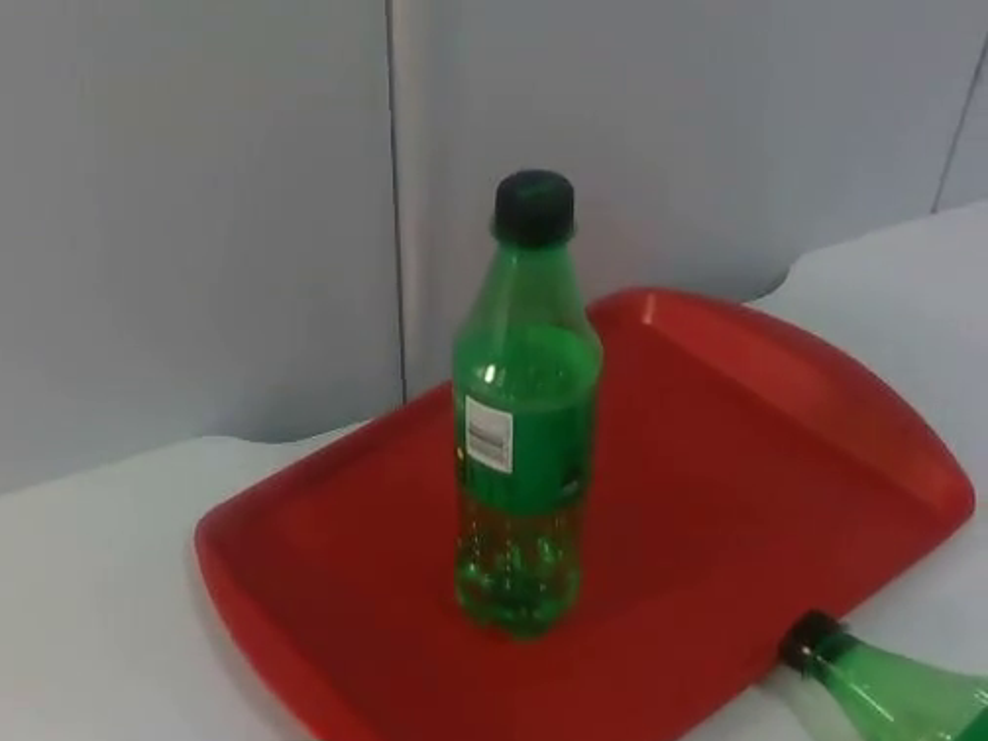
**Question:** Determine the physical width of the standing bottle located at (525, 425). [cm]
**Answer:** 5.8

